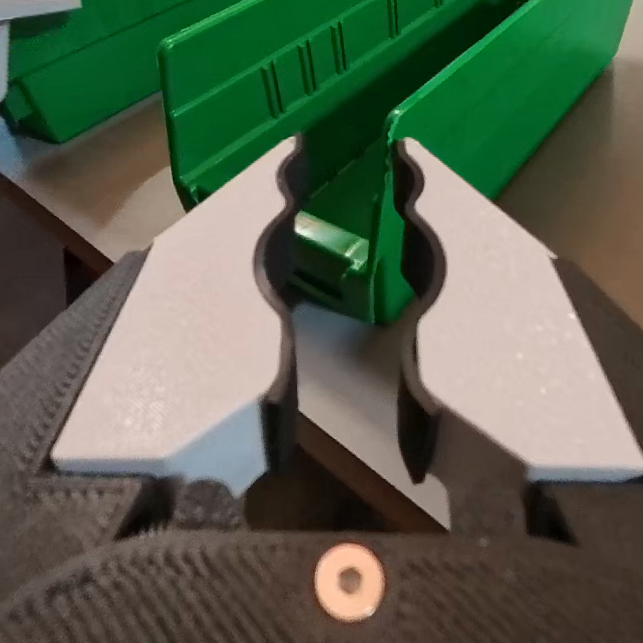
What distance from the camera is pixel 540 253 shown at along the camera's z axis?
3.63 inches

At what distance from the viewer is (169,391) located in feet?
0.249

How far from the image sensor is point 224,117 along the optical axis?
0.220 meters

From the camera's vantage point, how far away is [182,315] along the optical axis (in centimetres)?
8.5

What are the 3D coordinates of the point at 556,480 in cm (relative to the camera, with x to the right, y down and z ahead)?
(2.6, 1.7, 6.7)

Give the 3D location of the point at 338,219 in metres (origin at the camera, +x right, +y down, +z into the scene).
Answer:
(0.008, -0.051, 0.269)

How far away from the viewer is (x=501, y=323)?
8.2 cm

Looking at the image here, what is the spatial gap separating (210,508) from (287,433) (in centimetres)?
2.0

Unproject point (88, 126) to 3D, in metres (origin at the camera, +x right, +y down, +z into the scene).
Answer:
(-0.149, -0.126, 0.352)

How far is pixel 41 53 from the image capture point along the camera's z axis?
29.8 centimetres

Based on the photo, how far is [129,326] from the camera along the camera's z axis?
0.084 meters

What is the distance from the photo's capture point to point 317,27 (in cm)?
23.7

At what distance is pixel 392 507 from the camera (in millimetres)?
199

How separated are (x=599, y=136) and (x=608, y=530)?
281 millimetres
